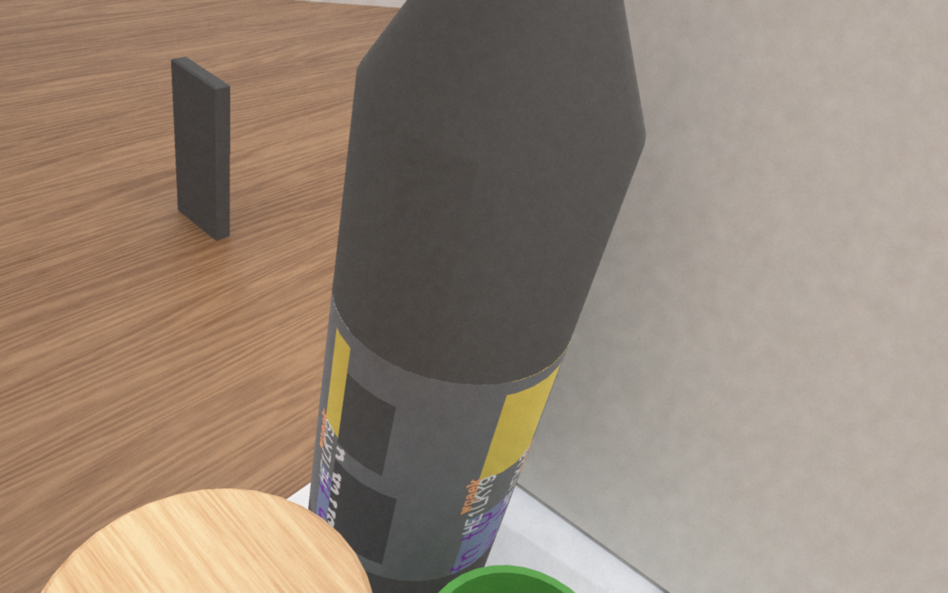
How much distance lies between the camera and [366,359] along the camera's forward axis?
243 mm

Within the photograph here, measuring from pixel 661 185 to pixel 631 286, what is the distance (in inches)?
1.83

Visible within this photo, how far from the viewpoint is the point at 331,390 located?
27.0 cm

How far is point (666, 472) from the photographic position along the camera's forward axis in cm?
33.9

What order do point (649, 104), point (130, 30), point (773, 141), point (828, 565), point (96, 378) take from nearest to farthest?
point (773, 141)
point (649, 104)
point (828, 565)
point (96, 378)
point (130, 30)

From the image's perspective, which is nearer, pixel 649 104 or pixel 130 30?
pixel 649 104

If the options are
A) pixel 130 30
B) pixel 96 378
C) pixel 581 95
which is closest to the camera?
pixel 581 95

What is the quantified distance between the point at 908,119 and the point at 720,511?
182 millimetres

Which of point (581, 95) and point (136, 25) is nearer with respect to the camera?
point (581, 95)

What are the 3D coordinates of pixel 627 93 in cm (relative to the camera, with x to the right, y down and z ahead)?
(4.2, -5.5, 20.3)

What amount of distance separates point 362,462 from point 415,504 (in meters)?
0.025

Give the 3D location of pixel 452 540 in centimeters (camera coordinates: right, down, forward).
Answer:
(-0.8, 9.6, 29.3)

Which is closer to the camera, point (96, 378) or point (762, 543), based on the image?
point (762, 543)

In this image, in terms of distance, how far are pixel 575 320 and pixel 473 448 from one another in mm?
57

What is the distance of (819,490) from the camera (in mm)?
297

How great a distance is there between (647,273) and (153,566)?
0.205 meters

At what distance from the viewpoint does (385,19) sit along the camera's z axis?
3.113 meters

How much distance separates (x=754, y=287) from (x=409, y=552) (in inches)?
6.56

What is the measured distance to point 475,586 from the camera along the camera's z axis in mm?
268

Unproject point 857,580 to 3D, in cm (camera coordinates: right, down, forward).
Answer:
(15.6, 11.6, 30.4)

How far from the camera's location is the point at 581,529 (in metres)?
0.392

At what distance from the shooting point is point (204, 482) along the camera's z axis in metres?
1.231

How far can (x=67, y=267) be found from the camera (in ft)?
5.122
